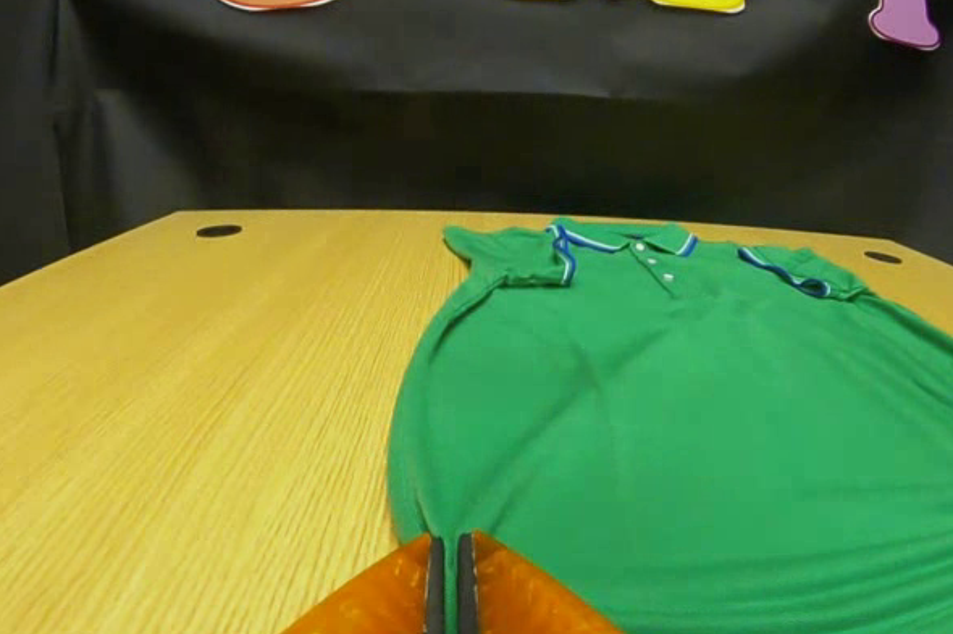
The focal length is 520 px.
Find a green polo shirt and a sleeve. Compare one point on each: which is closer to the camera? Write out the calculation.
Green polo shirt: at (688, 415), depth ≈ 23.0 cm
Sleeve: at (516, 257), depth ≈ 42.6 cm
Compare the depths: 23.0 < 42.6
Answer: green polo shirt
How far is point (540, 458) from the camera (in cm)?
20.3
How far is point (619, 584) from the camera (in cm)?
14.2
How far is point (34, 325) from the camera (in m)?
0.318
